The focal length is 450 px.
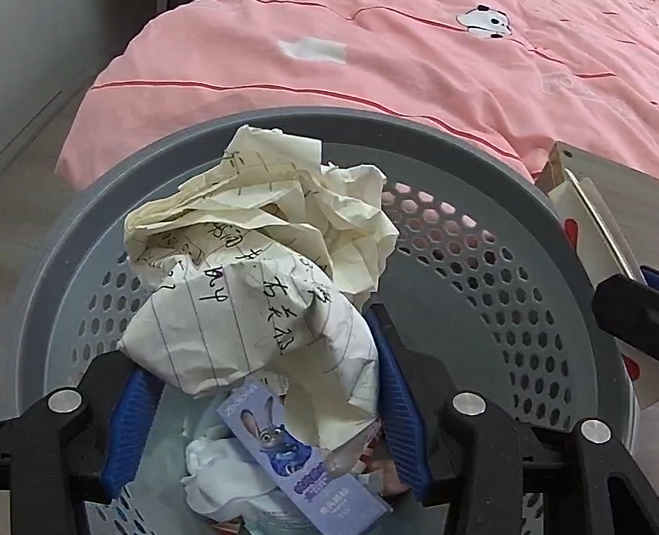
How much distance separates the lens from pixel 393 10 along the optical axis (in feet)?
1.72

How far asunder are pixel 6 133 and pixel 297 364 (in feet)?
4.33

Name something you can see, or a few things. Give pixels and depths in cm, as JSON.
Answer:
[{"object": "pink bed", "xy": [448, 26], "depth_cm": 53.1}, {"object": "crumpled paper", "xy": [260, 272], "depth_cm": 9.0}, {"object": "grey bin", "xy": [520, 185], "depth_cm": 21.0}]

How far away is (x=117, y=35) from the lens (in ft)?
4.37

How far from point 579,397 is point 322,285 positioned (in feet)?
0.52

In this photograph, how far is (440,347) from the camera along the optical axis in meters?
0.30

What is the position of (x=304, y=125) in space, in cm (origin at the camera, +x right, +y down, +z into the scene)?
(-1.3, -7.6, 22.9)

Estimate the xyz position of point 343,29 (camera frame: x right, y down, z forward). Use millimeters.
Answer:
(25, -288, 488)

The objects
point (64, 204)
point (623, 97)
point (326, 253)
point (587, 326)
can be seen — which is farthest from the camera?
point (64, 204)

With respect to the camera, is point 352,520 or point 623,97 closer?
point 352,520

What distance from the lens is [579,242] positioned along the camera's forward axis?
0.18 metres

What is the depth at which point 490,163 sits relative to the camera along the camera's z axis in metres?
0.22

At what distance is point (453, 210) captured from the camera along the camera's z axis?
247 mm

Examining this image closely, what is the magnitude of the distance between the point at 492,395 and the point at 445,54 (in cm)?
39.0

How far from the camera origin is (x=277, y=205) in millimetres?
103

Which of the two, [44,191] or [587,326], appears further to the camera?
[44,191]

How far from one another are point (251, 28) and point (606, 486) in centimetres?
53.6

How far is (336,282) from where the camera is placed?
0.11 meters
